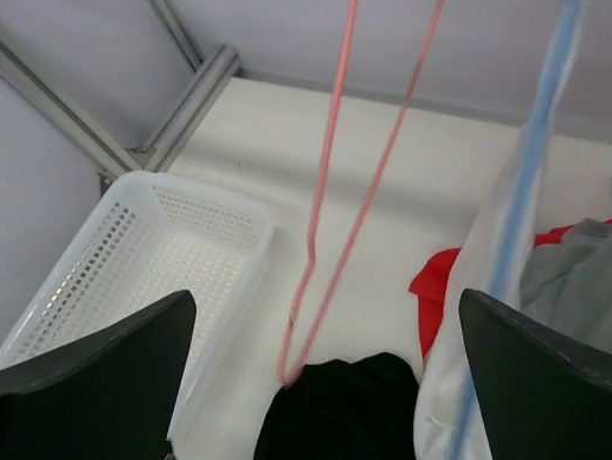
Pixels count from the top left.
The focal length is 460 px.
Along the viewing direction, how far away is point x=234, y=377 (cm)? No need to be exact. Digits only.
58
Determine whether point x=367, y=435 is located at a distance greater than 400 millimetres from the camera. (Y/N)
Y.
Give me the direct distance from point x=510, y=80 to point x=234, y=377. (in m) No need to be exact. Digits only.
0.55
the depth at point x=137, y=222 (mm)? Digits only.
681
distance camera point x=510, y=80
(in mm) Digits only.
632
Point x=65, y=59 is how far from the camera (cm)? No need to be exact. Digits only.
70
